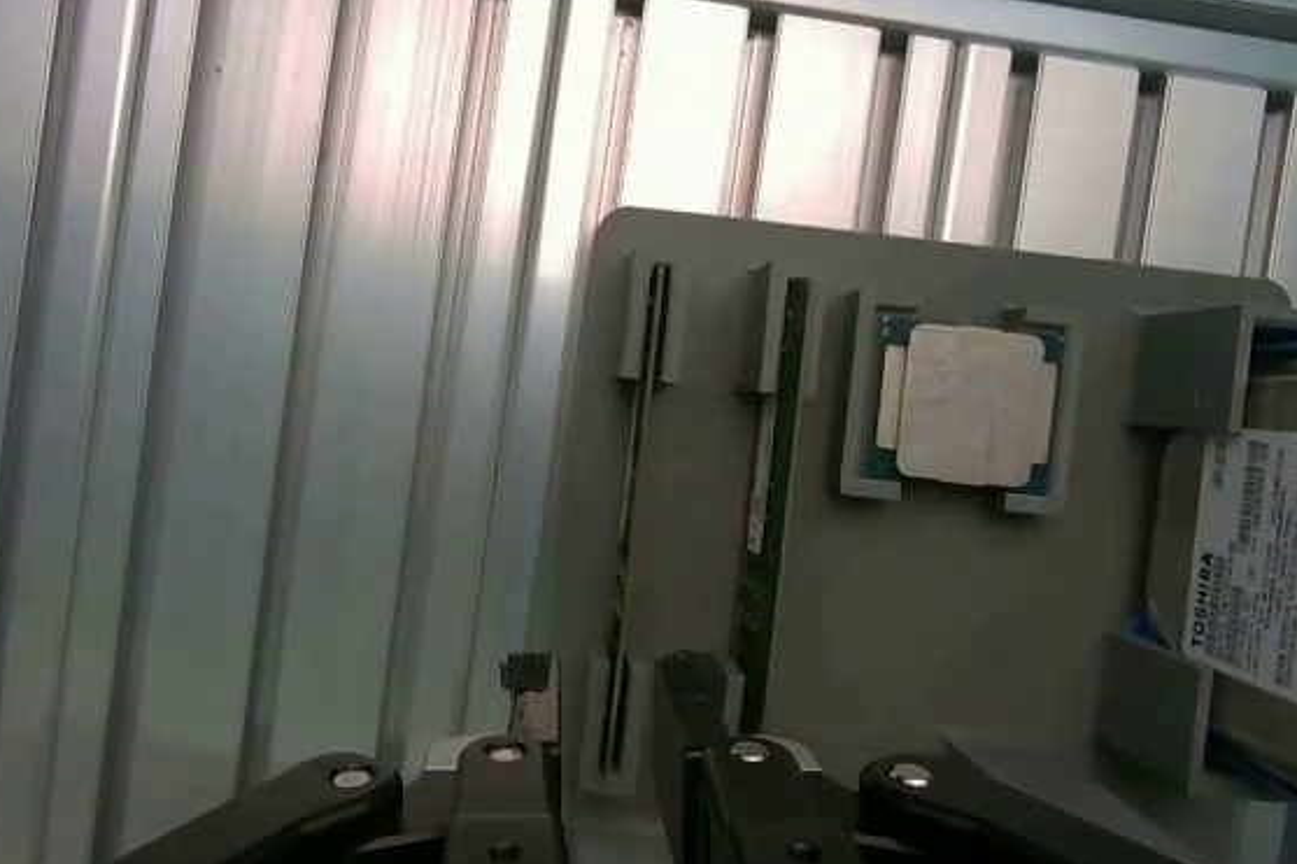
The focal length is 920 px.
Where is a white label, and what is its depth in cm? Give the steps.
Location: (1246, 597)
Edge pixels: (1244, 432), (1244, 678)
Span in the image = 678 - 432 = 246 px
Actual span ≈ 6.1 cm
Distance from the camera = focal length * actual span / span in the image = 920 * 6.1 / 246 = 22.8 cm
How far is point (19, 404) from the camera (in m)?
0.26
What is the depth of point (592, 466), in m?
0.26
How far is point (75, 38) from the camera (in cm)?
26.5
